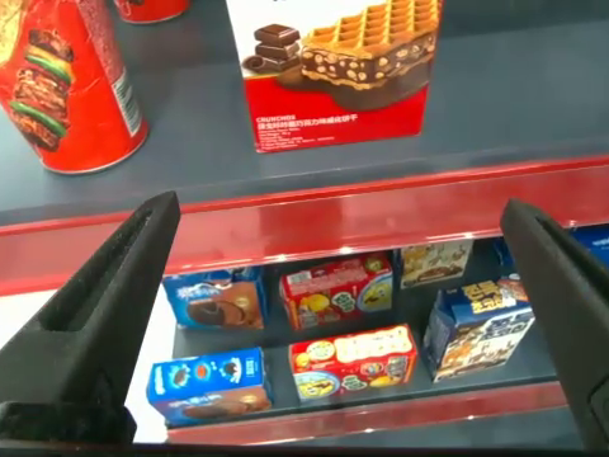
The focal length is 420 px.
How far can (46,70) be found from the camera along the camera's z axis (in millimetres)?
192

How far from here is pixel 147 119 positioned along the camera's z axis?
258 mm

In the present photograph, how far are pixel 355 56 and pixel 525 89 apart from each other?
12.6cm

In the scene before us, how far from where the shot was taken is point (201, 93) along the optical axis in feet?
0.89

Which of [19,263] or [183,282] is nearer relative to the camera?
[19,263]

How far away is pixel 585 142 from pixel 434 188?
0.276ft

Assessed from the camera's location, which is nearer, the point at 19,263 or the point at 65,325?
the point at 65,325

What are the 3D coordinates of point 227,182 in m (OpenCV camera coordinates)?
(-0.040, -0.024, 0.216)

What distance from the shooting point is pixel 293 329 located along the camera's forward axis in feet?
1.82

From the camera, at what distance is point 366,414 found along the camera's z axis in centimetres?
49.8

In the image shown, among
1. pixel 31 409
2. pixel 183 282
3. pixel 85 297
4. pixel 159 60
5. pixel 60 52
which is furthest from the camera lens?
pixel 183 282

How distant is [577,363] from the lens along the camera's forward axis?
0.293ft

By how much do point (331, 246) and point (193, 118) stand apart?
0.379ft

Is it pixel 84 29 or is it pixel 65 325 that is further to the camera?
pixel 84 29

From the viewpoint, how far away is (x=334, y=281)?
0.51 meters

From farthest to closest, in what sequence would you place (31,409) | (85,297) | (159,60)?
1. (159,60)
2. (85,297)
3. (31,409)

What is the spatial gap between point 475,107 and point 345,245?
112 mm

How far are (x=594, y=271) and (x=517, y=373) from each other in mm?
480

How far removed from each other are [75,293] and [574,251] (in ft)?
0.37

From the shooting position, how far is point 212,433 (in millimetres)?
492

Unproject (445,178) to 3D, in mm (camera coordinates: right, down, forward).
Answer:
(73, -26, 214)

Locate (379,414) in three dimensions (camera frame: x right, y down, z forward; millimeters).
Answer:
(92, 226, 500)

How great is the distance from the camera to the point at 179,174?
0.731 ft
